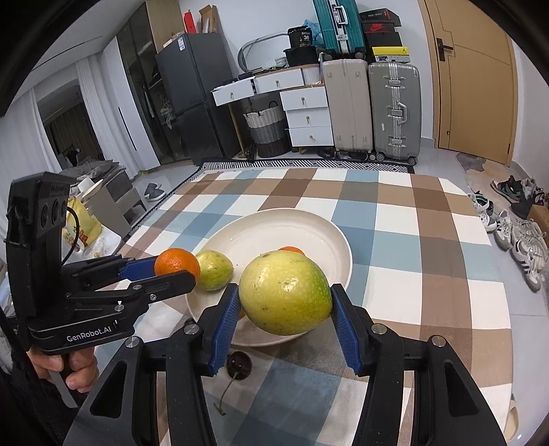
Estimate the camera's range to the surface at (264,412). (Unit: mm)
roughly 141 millimeters
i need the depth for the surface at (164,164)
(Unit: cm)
roughly 325.2 centimeters
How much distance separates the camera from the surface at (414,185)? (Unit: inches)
roughly 13.2 inches
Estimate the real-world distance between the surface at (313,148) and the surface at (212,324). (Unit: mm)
roughly 2047 millimeters
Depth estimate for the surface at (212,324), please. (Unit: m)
roughly 0.074 meters
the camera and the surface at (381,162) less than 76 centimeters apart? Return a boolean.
false
